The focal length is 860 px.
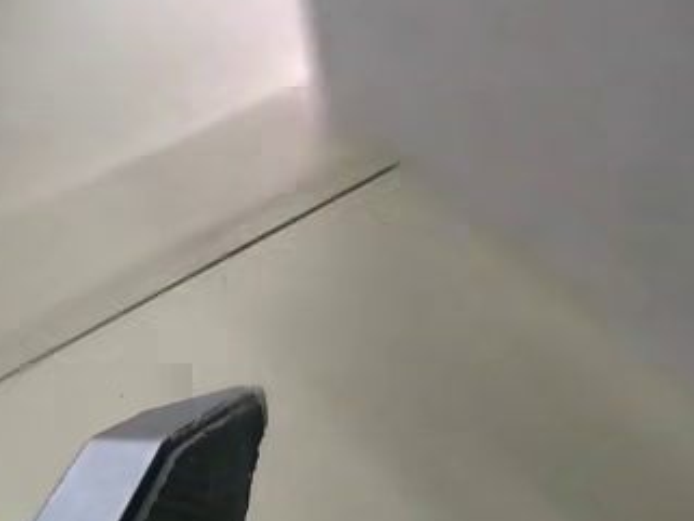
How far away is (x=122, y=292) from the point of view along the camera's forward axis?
0.978ft

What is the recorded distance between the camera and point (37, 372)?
282mm

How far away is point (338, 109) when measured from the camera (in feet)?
1.026

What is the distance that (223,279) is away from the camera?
298 mm

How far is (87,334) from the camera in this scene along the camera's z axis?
290mm

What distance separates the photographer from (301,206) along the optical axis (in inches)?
12.29

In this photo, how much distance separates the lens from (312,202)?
313 millimetres

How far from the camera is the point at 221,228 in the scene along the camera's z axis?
31.0 centimetres
